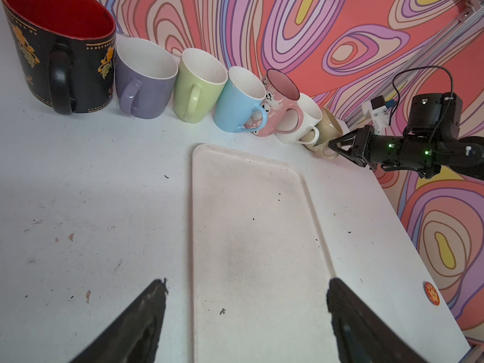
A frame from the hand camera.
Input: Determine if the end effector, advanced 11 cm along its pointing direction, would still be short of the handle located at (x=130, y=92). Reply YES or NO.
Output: YES.
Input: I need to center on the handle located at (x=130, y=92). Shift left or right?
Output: left
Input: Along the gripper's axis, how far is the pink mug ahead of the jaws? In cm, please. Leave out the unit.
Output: 40
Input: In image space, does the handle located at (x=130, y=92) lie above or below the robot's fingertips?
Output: Above.
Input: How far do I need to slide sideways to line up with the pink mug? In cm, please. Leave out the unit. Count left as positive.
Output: -8
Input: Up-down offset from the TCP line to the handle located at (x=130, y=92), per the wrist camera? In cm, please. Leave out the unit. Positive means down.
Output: -5
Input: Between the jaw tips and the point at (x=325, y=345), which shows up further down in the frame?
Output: The point at (x=325, y=345).
